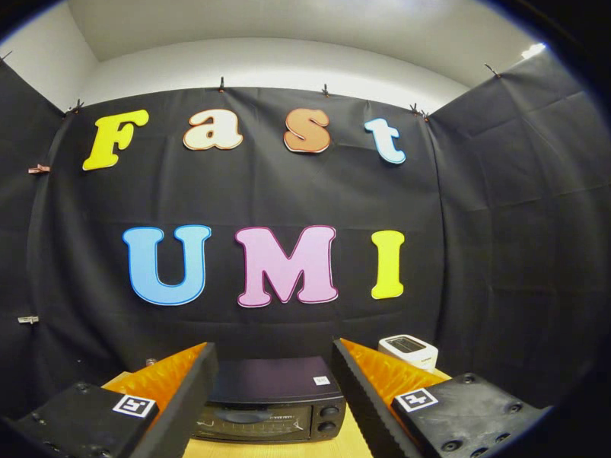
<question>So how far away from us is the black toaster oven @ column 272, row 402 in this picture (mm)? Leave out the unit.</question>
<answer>352</answer>
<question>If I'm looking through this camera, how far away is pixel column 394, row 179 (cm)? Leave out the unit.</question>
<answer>113.6</answer>
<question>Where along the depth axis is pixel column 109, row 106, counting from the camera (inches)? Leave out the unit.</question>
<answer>32.8</answer>
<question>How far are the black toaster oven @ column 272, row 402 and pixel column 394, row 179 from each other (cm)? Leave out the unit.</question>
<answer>112.1</answer>
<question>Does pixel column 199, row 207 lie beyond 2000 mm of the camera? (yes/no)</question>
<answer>no</answer>
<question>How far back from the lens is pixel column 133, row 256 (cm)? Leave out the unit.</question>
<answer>73.5</answer>
